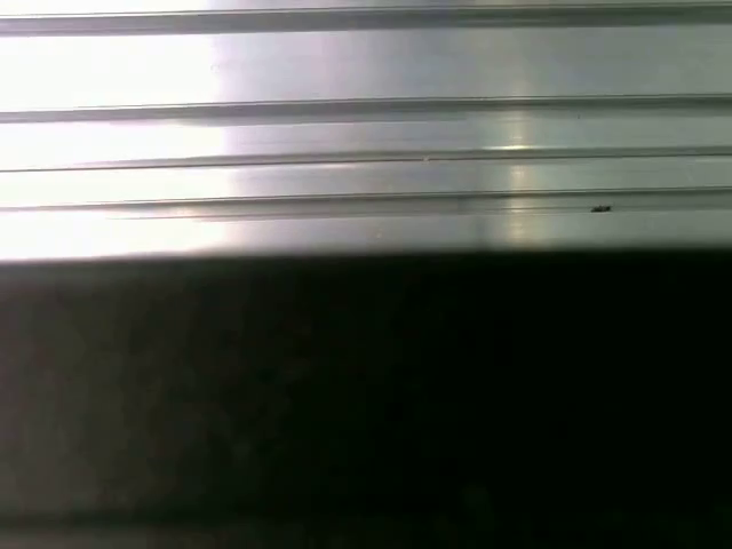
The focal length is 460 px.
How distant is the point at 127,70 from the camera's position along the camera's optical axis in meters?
0.190

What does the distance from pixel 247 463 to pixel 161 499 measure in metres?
0.034

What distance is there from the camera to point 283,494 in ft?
0.517

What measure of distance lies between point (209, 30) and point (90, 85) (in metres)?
0.056

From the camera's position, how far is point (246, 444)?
0.159 m

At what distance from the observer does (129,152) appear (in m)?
0.193

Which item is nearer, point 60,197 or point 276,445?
point 276,445

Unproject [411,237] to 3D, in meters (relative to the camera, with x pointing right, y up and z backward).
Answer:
(0.020, 0.018, -0.191)

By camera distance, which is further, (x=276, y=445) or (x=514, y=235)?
(x=514, y=235)

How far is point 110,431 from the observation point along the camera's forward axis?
163 mm

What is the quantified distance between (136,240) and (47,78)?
7.9 centimetres

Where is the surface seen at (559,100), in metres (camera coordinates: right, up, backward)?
(0.084, 0.077, -0.194)

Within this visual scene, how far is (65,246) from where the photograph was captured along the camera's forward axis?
18.9cm

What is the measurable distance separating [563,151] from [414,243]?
0.252 feet

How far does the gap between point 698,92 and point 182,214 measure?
0.753ft

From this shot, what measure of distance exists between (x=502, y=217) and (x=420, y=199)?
3.6 cm

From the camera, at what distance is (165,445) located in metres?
0.160

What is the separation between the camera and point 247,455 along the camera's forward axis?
15.9 centimetres

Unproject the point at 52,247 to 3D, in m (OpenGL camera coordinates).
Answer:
(-0.131, 0.013, -0.189)

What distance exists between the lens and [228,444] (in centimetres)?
15.9

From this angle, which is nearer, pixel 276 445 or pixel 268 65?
pixel 276 445
